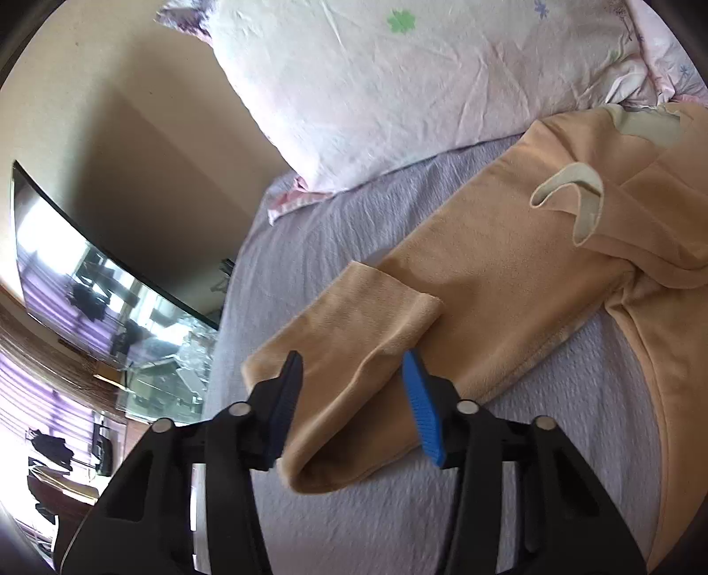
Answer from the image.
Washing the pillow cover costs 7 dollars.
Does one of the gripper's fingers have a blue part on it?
Yes, one does.
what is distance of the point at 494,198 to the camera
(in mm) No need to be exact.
Looks like 172 millimetres.
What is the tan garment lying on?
The tan garment is lying on a greyish-purple sheet on the bed.
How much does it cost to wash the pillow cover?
Washing the pillow cover costs 7 dollars.
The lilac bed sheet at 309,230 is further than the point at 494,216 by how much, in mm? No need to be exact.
The gap is 107 millimetres.
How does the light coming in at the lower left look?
Very bright and washed out.
